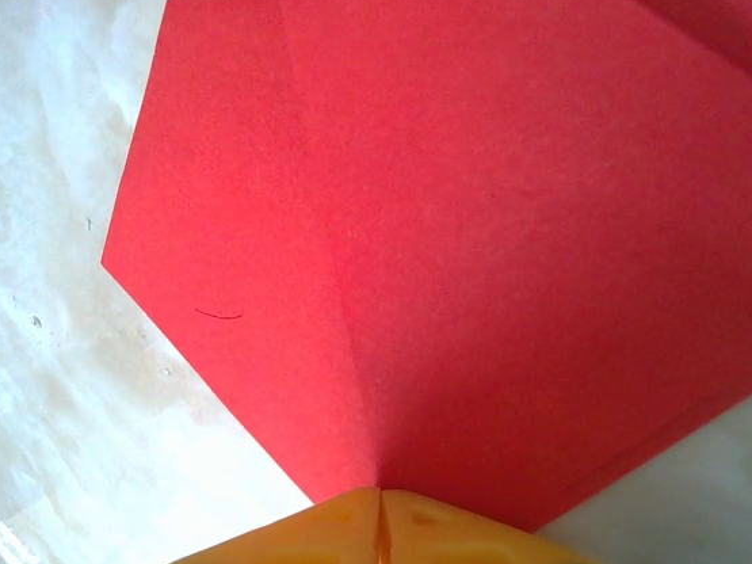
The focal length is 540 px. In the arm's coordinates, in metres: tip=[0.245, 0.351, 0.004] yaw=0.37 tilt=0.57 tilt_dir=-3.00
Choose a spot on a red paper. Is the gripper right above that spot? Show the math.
Red paper: pixel (473, 237)
Going straight down, the gripper lands at: (388, 513)
Gap right in the picture ~ 0.015 m
Gap up in the picture ~ 0.051 m
Picture right, in the arm's axes = (cos(yaw), sin(yaw)) = (cos(0.37), sin(0.37)) = (0.932, 0.362)
Picture up, in the arm's axes = (-sin(yaw), cos(yaw)) = (-0.362, 0.932)
Move = gap right * picture right + gap up * picture up = 0.015 * (0.932, 0.362) + 0.051 * (-0.362, 0.932) = (-0.004, 0.053) m
Target = tip + move = (0.245, 0.351) + (-0.004, 0.053) = (0.241, 0.404) m
Distance to move = sqrt((-0.004)**2 + 0.053**2) = 0.053 m
Lined up (within 0.02 m)? 0.053 >= 0.02, so no
